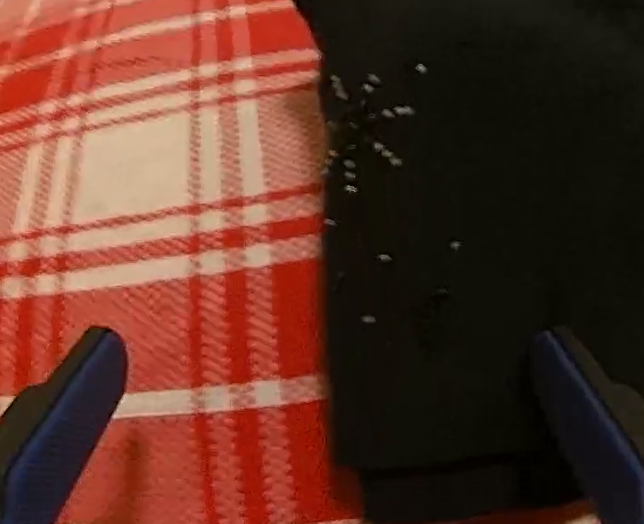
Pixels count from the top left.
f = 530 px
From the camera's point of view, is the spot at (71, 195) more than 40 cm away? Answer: no
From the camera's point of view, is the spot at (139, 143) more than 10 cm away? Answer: yes
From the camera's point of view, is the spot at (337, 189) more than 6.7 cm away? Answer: yes
